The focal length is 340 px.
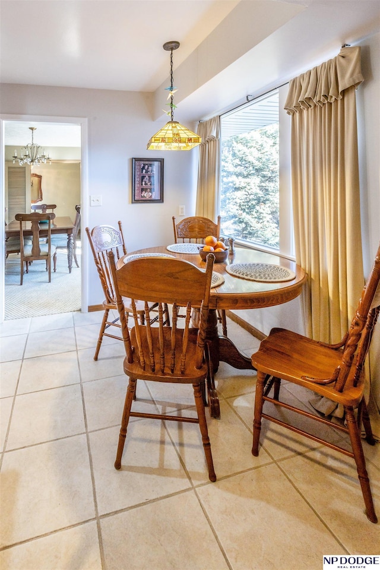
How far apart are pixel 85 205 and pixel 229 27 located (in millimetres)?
2148

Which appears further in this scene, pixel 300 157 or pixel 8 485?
pixel 300 157

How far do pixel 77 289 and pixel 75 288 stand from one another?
0.08 m

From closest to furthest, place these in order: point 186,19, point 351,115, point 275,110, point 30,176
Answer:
point 351,115 → point 186,19 → point 275,110 → point 30,176

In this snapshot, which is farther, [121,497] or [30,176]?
[30,176]

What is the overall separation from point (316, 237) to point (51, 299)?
3.28 m

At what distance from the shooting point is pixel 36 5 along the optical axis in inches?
77.1

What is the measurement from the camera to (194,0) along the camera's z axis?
6.29 feet

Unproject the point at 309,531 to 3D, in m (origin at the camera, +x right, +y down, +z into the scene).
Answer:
(0.45, 0.93, 1.27)

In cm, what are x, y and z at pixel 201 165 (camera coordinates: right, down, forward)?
(13, -132, 375)

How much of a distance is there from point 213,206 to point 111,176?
1.15m

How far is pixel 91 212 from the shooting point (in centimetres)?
362

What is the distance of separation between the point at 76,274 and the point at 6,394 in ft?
11.7

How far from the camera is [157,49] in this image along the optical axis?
2543 millimetres

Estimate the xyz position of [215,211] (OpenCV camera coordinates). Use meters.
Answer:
(0.26, -0.77, 3.54)

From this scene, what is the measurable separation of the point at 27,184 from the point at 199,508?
9335 mm

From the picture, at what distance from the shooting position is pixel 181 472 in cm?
154

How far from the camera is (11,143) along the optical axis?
8.18 meters

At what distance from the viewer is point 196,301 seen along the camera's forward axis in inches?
53.6

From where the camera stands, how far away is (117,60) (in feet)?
8.97

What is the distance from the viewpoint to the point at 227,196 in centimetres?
362

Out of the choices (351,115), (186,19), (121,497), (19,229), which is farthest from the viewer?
(19,229)

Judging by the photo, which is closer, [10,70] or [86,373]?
[86,373]
